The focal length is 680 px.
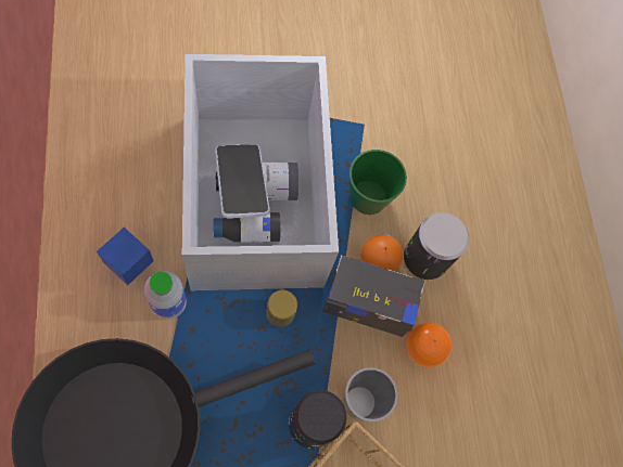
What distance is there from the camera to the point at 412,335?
98.7 centimetres

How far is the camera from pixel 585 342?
105.6 cm

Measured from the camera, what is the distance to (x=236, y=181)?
1002 mm

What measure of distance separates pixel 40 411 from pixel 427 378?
0.545m

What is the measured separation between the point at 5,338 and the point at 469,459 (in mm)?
881

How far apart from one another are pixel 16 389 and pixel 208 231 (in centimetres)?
60.9

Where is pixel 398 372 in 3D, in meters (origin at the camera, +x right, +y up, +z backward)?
(0.130, -0.206, -1.012)

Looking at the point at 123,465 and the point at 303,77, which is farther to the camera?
the point at 303,77

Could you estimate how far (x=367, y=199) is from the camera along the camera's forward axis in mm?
1012

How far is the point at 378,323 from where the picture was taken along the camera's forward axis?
99.7cm

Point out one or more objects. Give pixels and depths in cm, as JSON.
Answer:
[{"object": "can", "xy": [317, 419], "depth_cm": 85.5}, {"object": "box", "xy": [373, 296], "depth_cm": 96.4}, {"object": "bottle", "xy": [249, 229], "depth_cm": 101.6}, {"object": "cup", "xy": [370, 394], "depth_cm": 99.2}]

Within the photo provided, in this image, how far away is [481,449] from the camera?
3.232 feet

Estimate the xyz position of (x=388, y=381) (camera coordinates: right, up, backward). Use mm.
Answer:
(103, -201, -920)

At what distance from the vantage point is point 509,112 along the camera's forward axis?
1.190 meters

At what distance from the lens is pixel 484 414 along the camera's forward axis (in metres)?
1.003

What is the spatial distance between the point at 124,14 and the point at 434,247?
674 millimetres
